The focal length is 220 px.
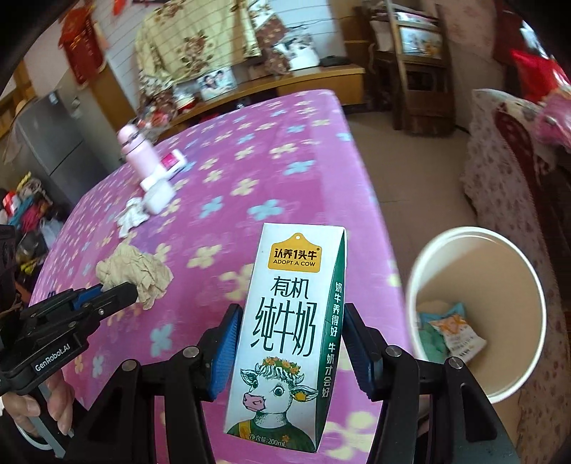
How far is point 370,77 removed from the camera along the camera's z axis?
1.09m

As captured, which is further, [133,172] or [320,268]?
[133,172]

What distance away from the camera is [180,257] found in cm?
26.4

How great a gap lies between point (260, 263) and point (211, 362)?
0.181ft

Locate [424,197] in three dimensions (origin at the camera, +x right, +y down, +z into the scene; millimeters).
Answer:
(559, -230, 755)

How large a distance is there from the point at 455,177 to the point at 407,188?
295mm

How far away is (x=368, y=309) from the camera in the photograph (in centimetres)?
16.8

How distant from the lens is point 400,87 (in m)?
0.82

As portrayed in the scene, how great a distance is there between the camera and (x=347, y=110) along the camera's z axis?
4.335 feet

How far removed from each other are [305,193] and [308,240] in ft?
0.55

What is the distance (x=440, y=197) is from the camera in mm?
730

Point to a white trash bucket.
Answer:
(528, 343)

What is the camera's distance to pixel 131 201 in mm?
340

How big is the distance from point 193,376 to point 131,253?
0.443ft

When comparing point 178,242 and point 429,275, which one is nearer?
point 178,242

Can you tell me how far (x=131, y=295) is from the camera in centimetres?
14.0

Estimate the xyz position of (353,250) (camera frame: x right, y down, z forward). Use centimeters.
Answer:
(6.3, -0.4, 20.4)

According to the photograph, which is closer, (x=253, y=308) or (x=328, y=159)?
(x=253, y=308)
